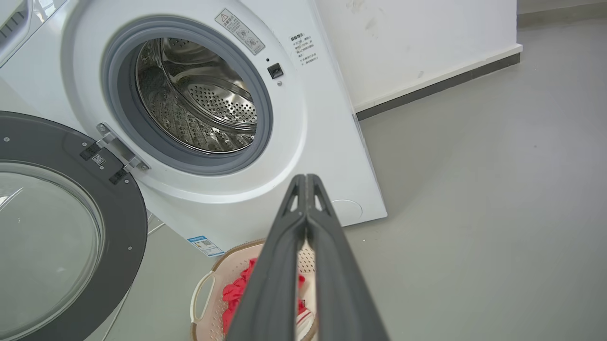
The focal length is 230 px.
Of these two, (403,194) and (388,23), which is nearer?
(403,194)

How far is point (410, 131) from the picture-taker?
2.928 ft

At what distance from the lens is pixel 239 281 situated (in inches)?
22.91

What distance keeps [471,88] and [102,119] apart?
1211mm

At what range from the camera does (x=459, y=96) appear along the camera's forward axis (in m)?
0.918

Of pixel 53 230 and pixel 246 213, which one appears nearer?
pixel 53 230

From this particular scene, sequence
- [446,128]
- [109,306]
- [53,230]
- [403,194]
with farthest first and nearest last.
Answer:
[446,128], [403,194], [109,306], [53,230]

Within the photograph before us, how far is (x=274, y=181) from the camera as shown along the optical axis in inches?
22.47

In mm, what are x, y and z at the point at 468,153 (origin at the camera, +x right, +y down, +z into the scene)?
(511, -47, 704)

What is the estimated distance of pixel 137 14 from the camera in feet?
1.210

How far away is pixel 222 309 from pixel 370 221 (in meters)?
0.449

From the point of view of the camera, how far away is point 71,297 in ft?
1.444

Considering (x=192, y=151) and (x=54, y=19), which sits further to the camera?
(x=192, y=151)

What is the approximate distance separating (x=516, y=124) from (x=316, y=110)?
686 millimetres

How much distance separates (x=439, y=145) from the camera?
78.1cm

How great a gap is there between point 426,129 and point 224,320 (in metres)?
0.879

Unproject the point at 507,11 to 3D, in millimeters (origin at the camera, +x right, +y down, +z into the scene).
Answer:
(748, -569, 802)

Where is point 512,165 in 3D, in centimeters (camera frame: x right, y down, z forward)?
(57.2, -1.1, 61.5)

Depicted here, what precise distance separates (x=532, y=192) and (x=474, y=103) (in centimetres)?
43.9

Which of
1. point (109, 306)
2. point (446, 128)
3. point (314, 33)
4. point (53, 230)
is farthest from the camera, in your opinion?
point (446, 128)

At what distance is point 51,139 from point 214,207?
1.158 feet

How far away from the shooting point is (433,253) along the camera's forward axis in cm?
54.5

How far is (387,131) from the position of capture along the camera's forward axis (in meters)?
0.953
